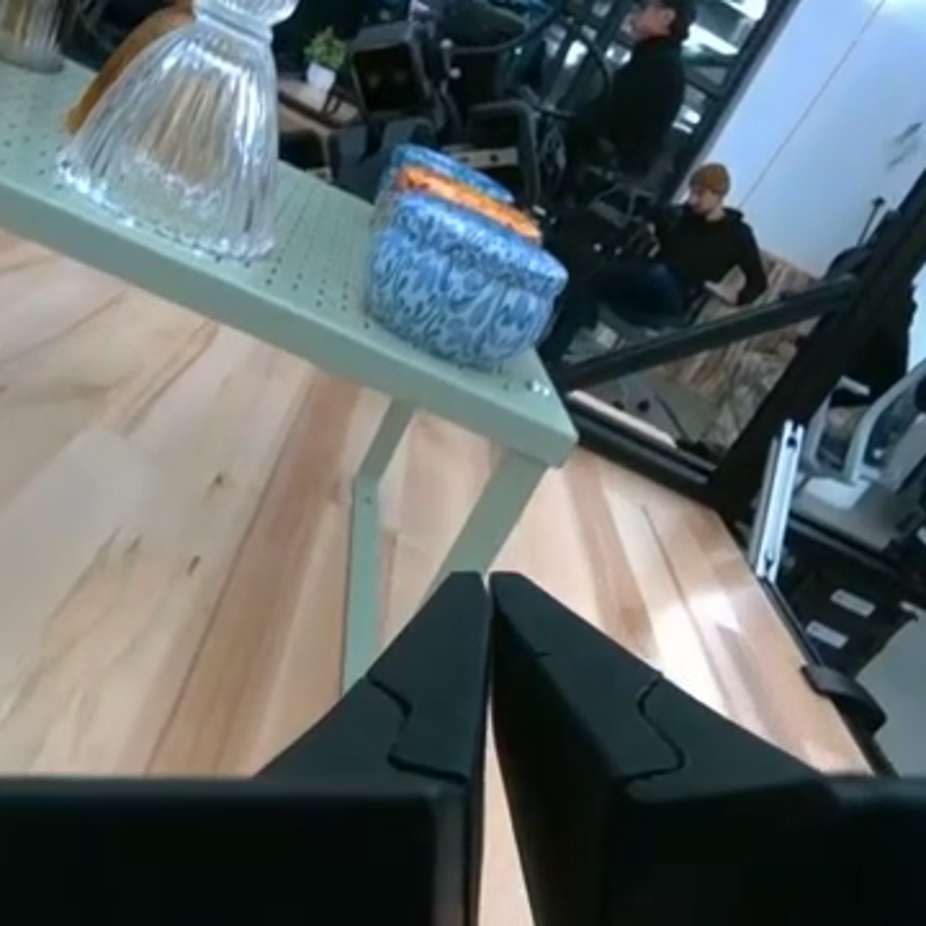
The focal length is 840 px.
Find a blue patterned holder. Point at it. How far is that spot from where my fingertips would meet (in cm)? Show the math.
Where the fingertips would meet: pixel (492, 618), depth ≈ 11.0 cm
Blue patterned holder: pixel (464, 281), depth ≈ 25.0 cm
Ahead = object depth - fingertip depth = 25.0 - 11.0 = 14.0 cm
Right of the fingertips ≈ 0.5 cm
Down from the fingertips ≈ -7.6 cm
Straight-line distance = √(ahead² + right² + down²) = √(14.0² + 0.5² + (-7.6)²) = 15.9 cm
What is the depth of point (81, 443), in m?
0.392
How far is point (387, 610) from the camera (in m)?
0.388
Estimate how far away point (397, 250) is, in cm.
25.3
